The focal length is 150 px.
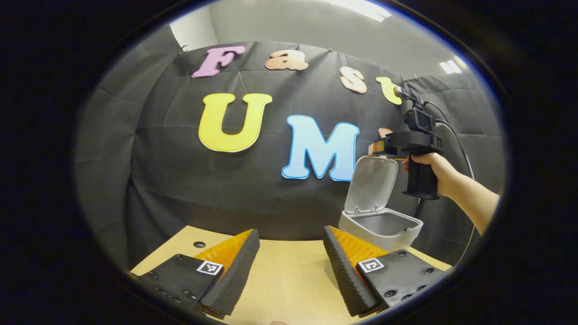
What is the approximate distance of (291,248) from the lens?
1.916 ft

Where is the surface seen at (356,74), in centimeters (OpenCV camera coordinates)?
(48.6, -74.1, 72.4)

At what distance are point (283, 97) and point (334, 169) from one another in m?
0.48

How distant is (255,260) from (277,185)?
0.40 metres

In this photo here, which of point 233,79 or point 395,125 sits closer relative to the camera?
point 233,79

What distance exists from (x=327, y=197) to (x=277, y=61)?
955 mm

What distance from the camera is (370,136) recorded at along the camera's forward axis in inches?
29.44

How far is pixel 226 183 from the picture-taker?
623mm

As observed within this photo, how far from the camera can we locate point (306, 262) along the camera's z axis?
46.9 centimetres

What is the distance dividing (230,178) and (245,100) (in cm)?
43.5

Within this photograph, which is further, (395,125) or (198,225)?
(395,125)

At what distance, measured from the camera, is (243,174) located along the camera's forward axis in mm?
636

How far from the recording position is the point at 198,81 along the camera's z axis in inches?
22.84

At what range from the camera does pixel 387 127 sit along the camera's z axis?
2.543 feet

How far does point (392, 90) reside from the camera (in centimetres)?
78.6

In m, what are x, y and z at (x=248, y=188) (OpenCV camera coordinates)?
(-0.182, 0.111, 0.642)

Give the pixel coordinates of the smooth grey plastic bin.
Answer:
[384, 228]
